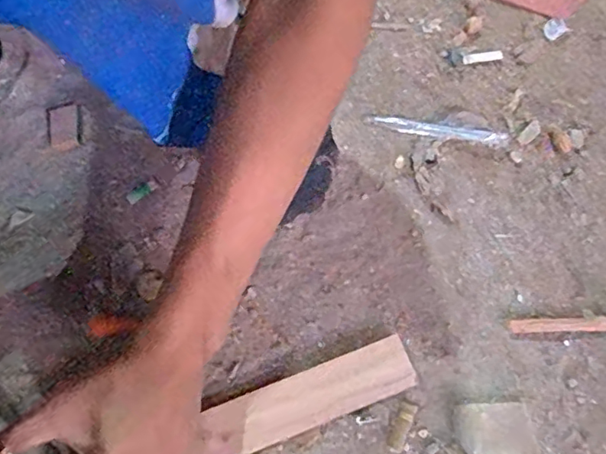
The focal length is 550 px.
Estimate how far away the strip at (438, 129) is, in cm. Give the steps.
Endpoints: (368, 121), (508, 140)
Actual size ~ 11.7 cm
Size in the image = sqrt((508 - 368)**2 + (140 - 121)**2) = 141 px
Depth = focal length * actual size / size in the image = 550 * 11.7 / 141 = 45.6 cm
